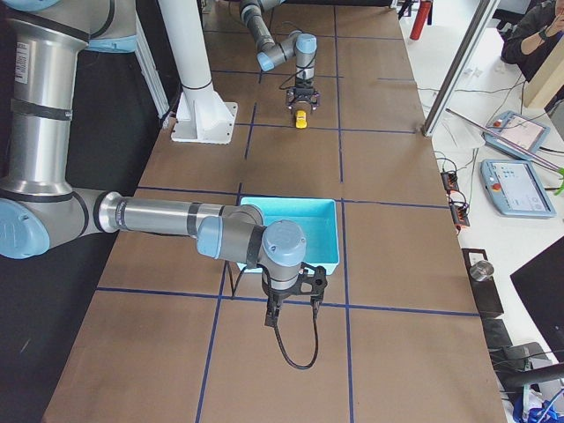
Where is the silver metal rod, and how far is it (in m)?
(507, 140), 1.497 m
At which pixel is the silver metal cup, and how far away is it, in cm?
(479, 270), 108.0 cm
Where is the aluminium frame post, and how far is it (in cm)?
(485, 13), 101.6 cm
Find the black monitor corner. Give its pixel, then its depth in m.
(540, 281), 0.898 m
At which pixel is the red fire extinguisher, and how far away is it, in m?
(416, 33), 2.087 m
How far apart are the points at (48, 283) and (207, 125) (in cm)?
83.1
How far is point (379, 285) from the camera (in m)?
1.044
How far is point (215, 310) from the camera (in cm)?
100.1
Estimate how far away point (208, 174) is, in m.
1.313
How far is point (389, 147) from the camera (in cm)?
140.3
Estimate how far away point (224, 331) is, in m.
0.963
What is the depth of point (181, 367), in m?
0.910
